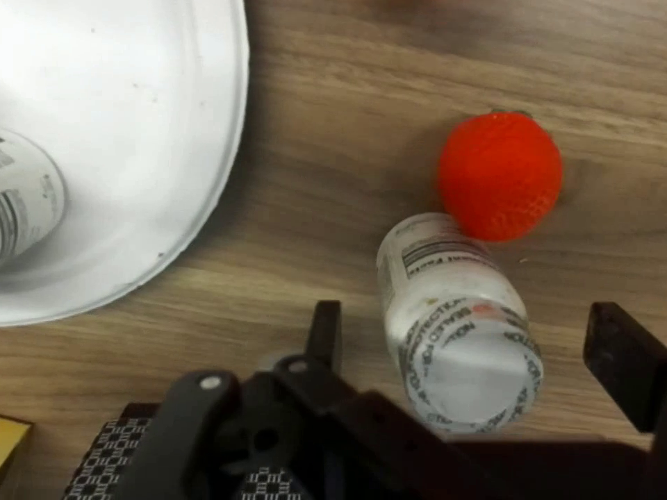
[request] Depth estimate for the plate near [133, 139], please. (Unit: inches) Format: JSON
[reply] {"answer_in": 7.7}
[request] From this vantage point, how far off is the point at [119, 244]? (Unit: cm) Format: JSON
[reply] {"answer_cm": 19.9}
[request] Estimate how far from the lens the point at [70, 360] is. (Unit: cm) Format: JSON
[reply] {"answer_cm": 23.9}
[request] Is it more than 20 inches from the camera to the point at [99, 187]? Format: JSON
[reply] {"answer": false}
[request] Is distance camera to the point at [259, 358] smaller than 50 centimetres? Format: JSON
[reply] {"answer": true}
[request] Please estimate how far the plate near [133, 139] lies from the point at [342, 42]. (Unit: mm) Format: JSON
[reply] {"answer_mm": 85}
